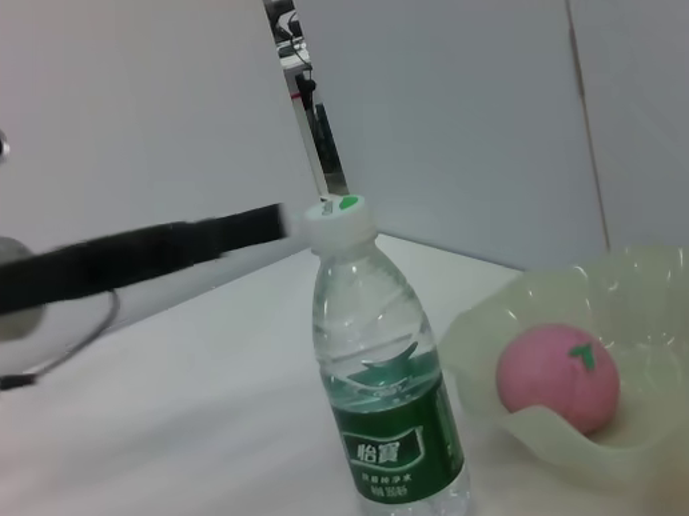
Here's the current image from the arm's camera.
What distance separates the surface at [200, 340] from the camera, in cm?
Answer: Its depth is about 76.8 centimetres.
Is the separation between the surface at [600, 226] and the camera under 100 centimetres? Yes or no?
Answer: yes
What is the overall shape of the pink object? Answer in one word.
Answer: Round
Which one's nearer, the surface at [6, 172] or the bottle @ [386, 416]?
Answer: Pretty sure it's the bottle @ [386, 416].
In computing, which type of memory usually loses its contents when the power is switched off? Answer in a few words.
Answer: Volatile memory, such as RAM
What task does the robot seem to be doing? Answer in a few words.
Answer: Grasping a water bottle
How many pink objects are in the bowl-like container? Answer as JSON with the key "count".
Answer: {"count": 1}
